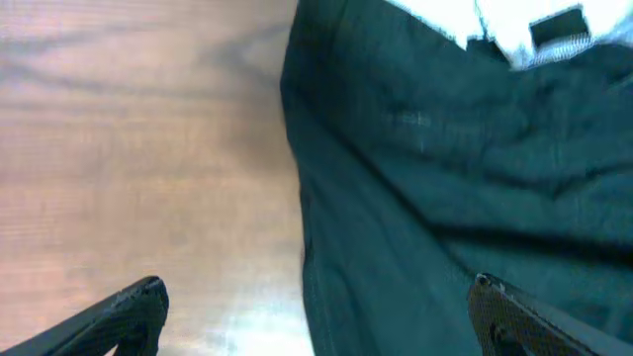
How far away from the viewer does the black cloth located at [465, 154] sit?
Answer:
28.8 centimetres
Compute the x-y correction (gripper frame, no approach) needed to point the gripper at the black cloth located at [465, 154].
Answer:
right by 13.2 centimetres / down by 3.5 centimetres
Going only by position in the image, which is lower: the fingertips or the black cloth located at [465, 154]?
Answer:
the fingertips
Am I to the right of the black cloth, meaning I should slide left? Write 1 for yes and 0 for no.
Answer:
0
